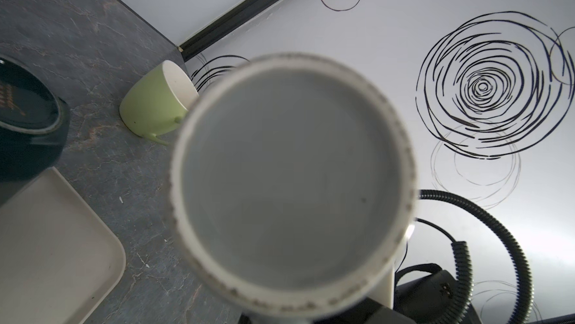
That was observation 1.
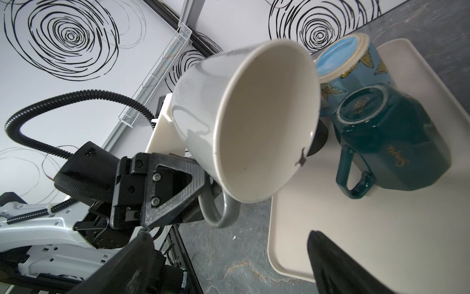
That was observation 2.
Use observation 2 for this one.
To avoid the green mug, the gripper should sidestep left.
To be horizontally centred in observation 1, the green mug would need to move right.
